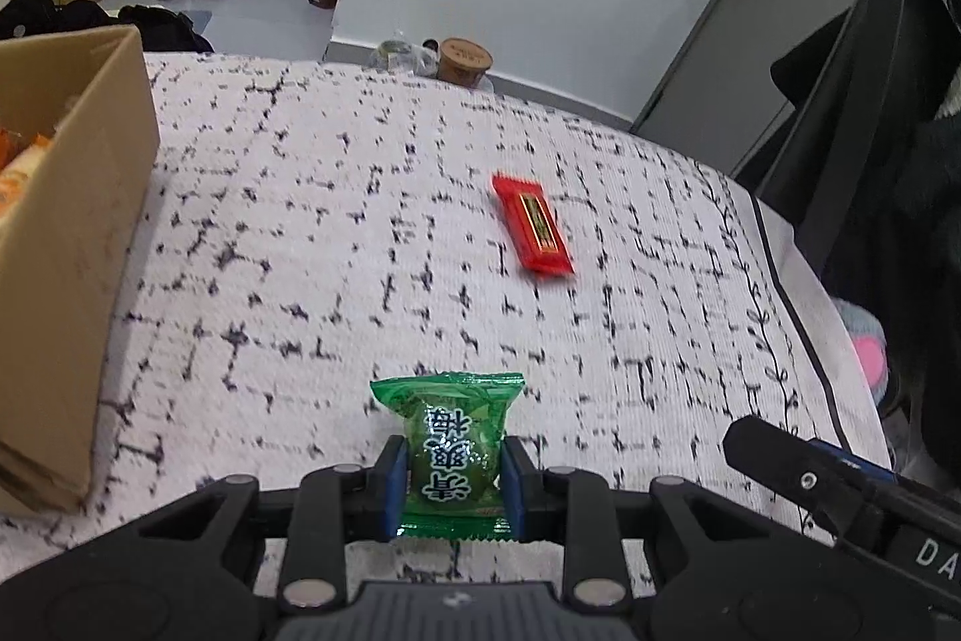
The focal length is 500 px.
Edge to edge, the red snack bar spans 2.8 cm.
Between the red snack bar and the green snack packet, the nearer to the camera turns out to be the green snack packet.
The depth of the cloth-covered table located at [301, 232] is 24.6 cm.
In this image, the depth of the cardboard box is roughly 12.4 cm.
